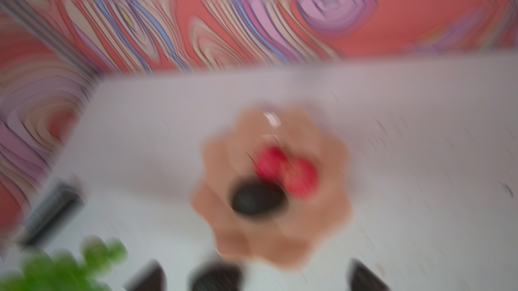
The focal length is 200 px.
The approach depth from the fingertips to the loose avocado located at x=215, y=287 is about one hundred nineteen millimetres.
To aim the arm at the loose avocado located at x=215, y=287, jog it fifty-three millimetres to the left and one hundred ninety-four millimetres down.
